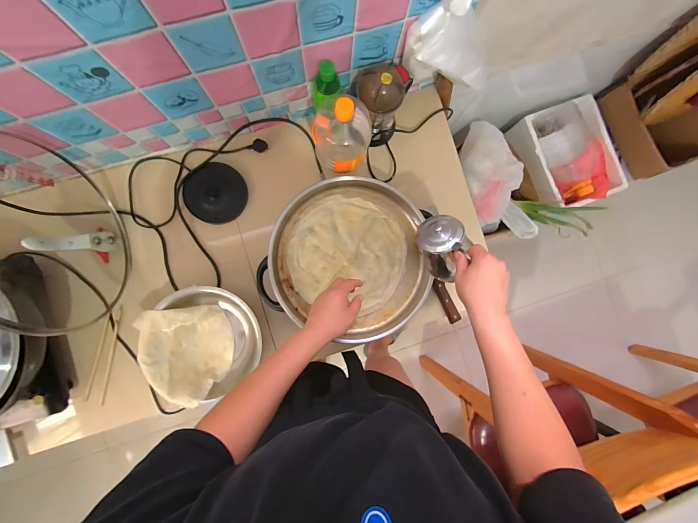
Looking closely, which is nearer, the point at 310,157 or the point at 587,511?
the point at 587,511

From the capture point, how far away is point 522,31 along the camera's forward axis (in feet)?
2.224

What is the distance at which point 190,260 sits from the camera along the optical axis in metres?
0.726

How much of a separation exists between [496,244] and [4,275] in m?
1.894

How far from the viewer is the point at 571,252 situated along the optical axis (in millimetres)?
1505

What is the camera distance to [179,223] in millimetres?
723

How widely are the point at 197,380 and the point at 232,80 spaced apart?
65.0 centimetres

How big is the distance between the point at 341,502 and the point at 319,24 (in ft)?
2.128

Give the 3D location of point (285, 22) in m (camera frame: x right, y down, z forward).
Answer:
(-0.103, -0.384, 0.470)

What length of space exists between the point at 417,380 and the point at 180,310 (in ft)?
3.598

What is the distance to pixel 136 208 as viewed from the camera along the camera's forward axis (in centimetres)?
70.9

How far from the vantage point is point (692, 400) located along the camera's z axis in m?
1.128

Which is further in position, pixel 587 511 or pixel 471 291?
pixel 471 291

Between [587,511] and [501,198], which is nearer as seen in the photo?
[587,511]

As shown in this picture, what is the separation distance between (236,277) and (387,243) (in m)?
0.386

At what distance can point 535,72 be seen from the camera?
1182 millimetres

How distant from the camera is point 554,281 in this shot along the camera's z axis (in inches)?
61.91

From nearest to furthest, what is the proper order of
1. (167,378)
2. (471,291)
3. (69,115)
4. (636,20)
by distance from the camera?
(471,291) → (69,115) → (167,378) → (636,20)

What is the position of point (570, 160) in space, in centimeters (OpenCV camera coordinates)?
(90.5, -41.4, 119.8)

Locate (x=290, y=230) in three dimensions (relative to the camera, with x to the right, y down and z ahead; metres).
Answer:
(-0.136, -0.073, 0.678)

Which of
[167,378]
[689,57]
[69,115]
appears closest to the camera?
[69,115]

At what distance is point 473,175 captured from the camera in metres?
1.077

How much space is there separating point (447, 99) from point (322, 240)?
524 mm
